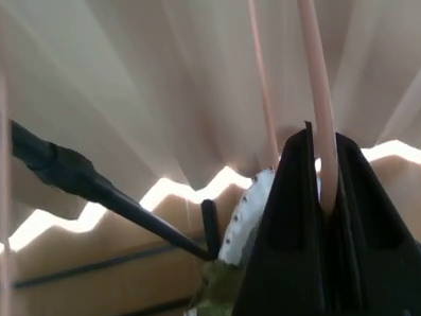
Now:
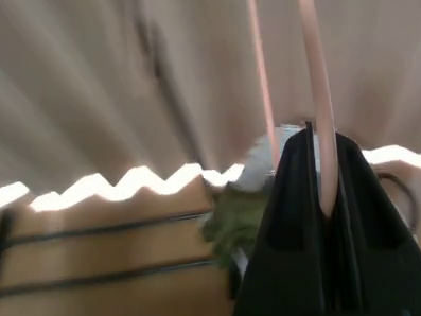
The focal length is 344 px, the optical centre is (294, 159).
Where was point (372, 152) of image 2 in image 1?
[370, 150]
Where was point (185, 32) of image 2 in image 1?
[141, 56]
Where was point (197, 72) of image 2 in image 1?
[162, 96]
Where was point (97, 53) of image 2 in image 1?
[22, 91]
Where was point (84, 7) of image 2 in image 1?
out of view
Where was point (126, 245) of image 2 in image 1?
[101, 285]
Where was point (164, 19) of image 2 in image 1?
[111, 46]
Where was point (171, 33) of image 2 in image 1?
[122, 60]
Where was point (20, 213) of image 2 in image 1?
out of view
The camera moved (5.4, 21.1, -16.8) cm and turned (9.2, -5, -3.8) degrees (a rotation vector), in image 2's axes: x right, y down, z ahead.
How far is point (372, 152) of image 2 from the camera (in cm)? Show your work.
Same point in image 1: (370, 150)
Lens distortion: small
Corrected for the turn = (370, 150) rotated by (-9.2, 5, 3.8) degrees = (402, 212)
Shift in y = 212 - 152 = 60 px
Pixels from centre = 212 - 159 = 53 px
Depth = (focal length · move down - pixels from centre · move ahead) / shift = (344 · 21.1 - 53 · (-16.8)) / 60 = (7258.4 - (-890.4)) / 60 = 8148.8 / 60 = 135.8 cm
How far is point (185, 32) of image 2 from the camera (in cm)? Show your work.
Same point in image 1: (141, 56)
Lens distortion: small
Corrected for the turn = (141, 56) rotated by (-9.2, 5, 3.8) degrees = (185, 108)
Shift in y = 108 - 32 = 76 px
Pixels from centre = 108 - 159 = -51 px
Depth = (focal length · move down - pixels from centre · move ahead) / shift = (344 · 21.1 - (-51) · (-16.8)) / 76 = (7258.4 - 856.8) / 76 = 6401.6 / 76 = 84.2 cm
